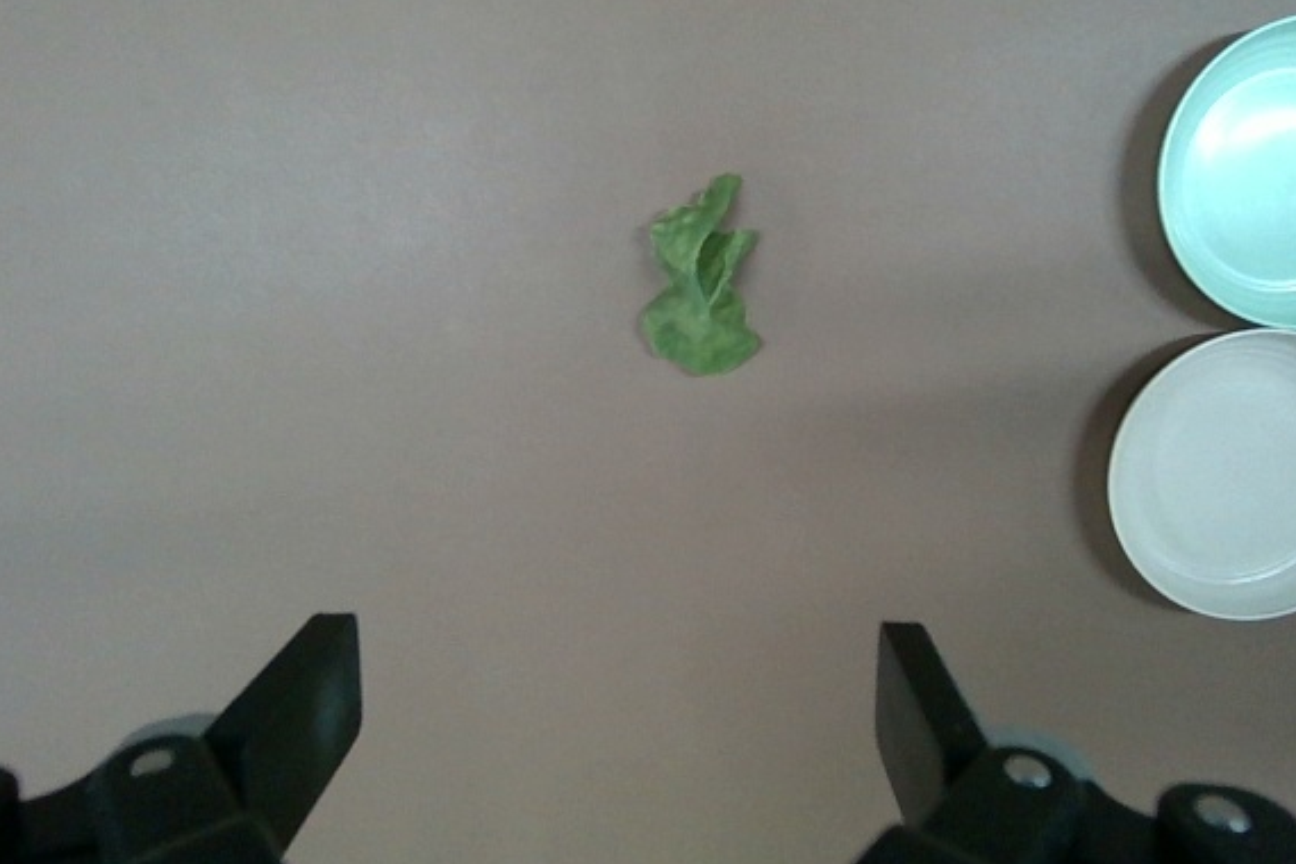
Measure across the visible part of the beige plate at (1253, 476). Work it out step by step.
Real size ≈ 19.9 cm
Edge pixels: (1250, 330), (1250, 621)
Apparent size = 621 - 330 = 291 px
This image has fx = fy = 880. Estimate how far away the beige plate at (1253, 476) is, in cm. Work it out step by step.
Depth = focal length * real size / apparent size = 880 * 19.9 / 291 = 60.2 cm
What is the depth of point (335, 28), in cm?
55.6
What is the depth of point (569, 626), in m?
0.606
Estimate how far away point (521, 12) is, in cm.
55.7
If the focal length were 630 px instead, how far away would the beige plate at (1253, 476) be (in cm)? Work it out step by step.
Depth = focal length * real size / apparent size = 630 * 19.9 / 291 = 43.1 cm
